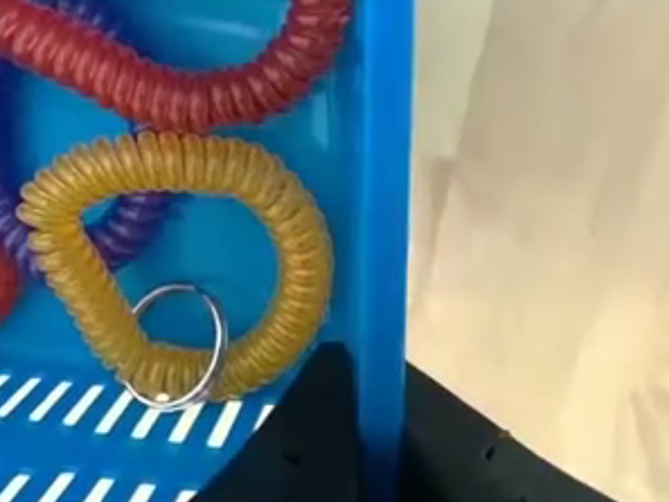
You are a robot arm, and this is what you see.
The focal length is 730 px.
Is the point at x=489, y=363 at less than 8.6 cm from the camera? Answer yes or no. No.
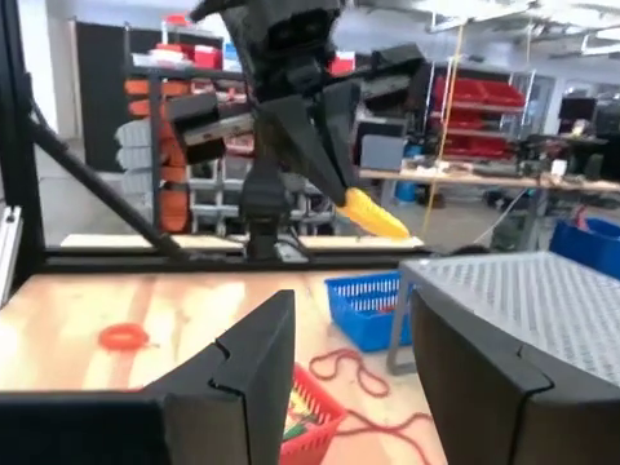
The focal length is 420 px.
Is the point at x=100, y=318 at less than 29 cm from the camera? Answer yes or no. No.
